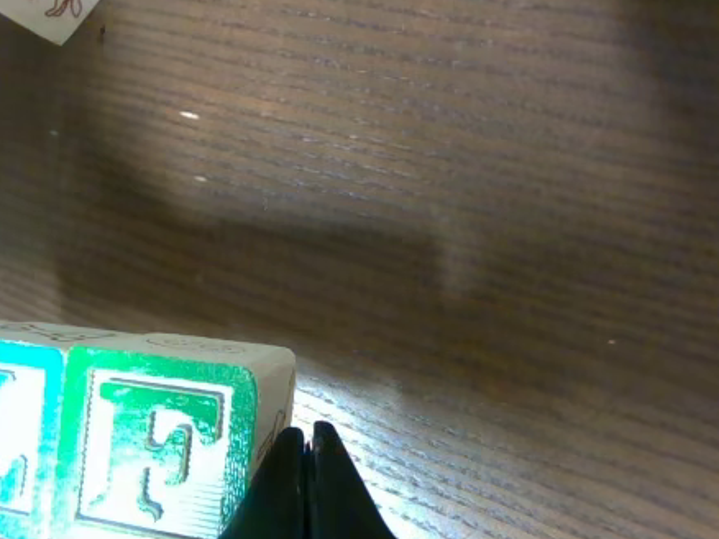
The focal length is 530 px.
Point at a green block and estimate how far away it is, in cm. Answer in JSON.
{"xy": [160, 411], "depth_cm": 7.5}
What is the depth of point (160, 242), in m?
0.146
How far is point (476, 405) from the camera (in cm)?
12.3
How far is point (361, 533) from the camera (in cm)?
5.9
